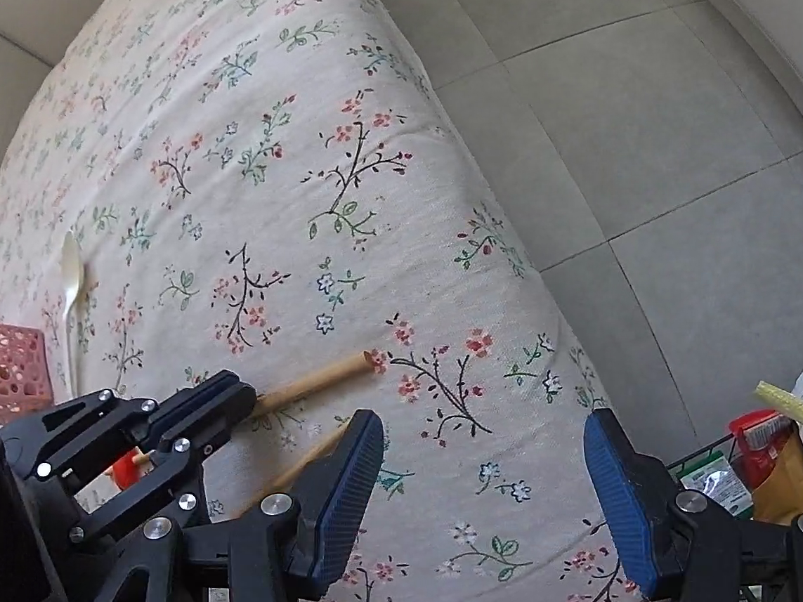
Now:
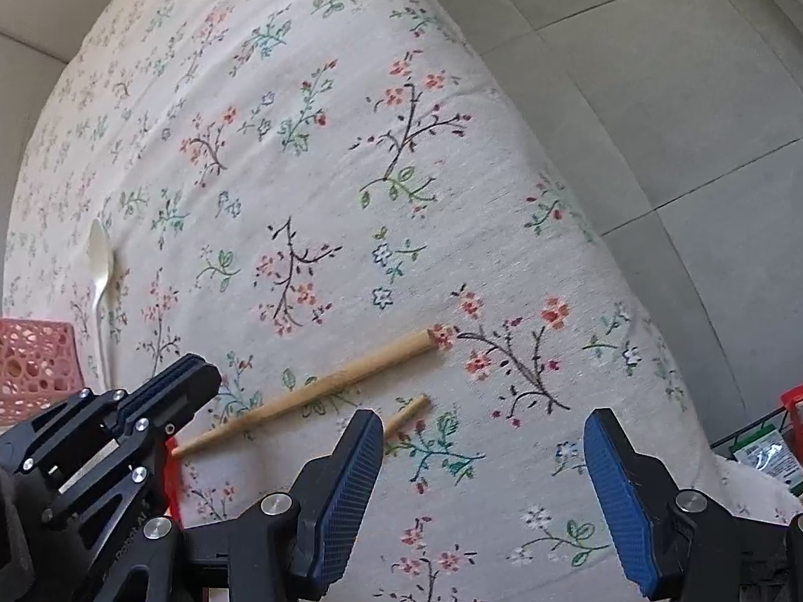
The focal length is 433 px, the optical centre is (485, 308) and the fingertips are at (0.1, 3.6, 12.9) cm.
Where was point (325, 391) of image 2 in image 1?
[272, 407]
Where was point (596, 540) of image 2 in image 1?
[520, 557]
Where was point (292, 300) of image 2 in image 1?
[244, 321]
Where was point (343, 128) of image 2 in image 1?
[296, 162]
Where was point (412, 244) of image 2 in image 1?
[352, 275]
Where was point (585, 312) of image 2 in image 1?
[507, 342]
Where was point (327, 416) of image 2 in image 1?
[273, 430]
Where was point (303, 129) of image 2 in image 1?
[261, 160]
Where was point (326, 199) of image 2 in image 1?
[277, 228]
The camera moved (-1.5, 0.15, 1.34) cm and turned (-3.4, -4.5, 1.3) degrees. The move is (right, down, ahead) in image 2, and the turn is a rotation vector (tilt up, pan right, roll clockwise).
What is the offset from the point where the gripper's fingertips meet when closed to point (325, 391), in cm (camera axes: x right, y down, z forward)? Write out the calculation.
In image 1: (272, 407)
Lens distortion: too large to triangulate
Depth by eye ≈ 18.0 cm
Right of the camera ≈ -7.1 cm
Down from the camera ≈ 3.7 cm
Offset = (right, down, depth) − fingertips = (-7.1, 3.7, 18.0) − (0.1, 3.6, 12.9) = (-7.2, 0.1, 5.1) cm
Between the fingers? no
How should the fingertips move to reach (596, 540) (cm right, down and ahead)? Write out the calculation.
In image 1: (520, 557)
Lens distortion: too large to triangulate
Depth by eye ≈ 15.5 cm
Right of the camera ≈ 4.5 cm
Down from the camera ≈ 9.5 cm
Offset = (right, down, depth) − fingertips = (4.5, 9.5, 15.5) − (0.1, 3.6, 12.9) = (4.4, 5.9, 2.6) cm
Between the fingers? no
